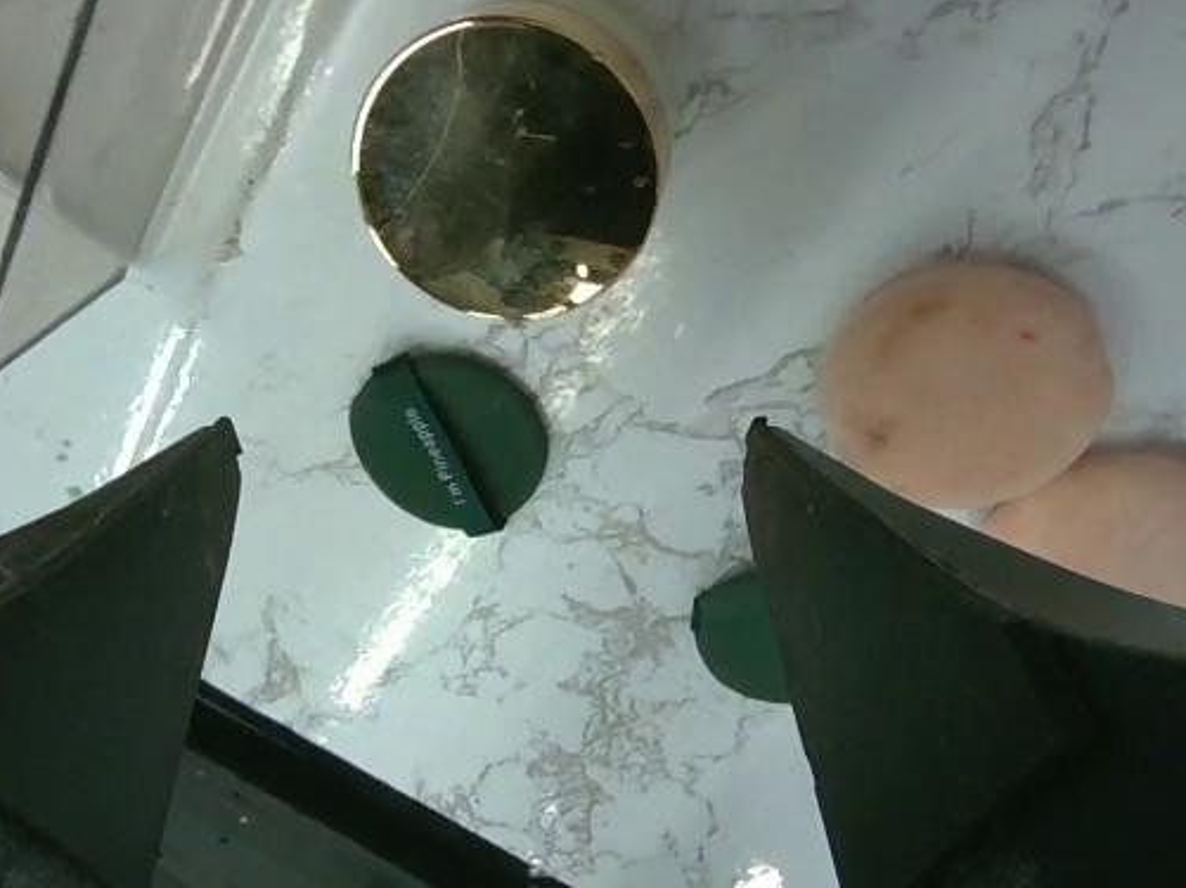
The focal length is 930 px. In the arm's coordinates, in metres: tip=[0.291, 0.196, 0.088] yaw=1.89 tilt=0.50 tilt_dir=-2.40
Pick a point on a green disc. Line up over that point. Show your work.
Green disc: pixel (448, 436)
Spot straight below the gripper: (560, 280)
Gap right in the picture ≈ -0.026 m
Gap up in the picture ≈ -0.042 m
Picture right, in the arm's axes = (cos(yaw), sin(yaw)) = (cos(1.89), sin(1.89)) = (-0.314, 0.949)
Picture up, in the arm's axes = (-sin(yaw), cos(yaw)) = (-0.949, -0.314)
Move = gap right × picture right + gap up × picture up = -0.026 × (-0.314, 0.949) + (-0.042) × (-0.949, -0.314) = (0.048, -0.011) m
Goal = tip + move = (0.291, 0.196) + (0.048, -0.011) = (0.339, 0.185) m
Distance to move = √(0.048² + (-0.011)²) = 0.049 m
Lined up already (within 0.02 m)? 0.049 ≥ 0.02, so no
